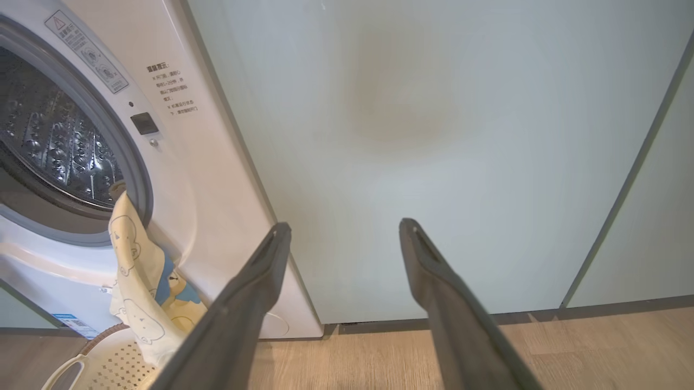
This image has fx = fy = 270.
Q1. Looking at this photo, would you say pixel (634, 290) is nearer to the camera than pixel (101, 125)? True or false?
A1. False

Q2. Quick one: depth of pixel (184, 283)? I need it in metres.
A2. Roughly 0.421 metres

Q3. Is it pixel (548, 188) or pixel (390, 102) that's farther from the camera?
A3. Pixel (548, 188)

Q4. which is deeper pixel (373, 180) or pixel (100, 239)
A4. Pixel (100, 239)

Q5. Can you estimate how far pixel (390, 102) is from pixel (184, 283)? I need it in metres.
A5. Roughly 0.413 metres

